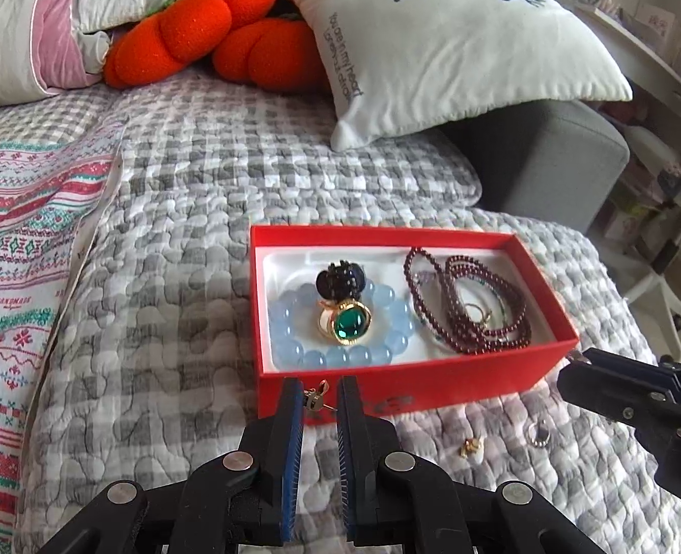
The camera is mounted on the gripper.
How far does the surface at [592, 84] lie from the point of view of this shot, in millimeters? Close to 330 millimeters.
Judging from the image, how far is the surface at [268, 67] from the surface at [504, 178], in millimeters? Best guess: 377 millimeters.
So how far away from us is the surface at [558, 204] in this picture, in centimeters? Estimated at 42.8 centimeters.
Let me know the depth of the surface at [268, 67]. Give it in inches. Depth: 19.7 inches.
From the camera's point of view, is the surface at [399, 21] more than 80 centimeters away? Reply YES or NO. NO
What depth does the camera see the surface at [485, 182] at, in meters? Its depth is about 0.449 meters.
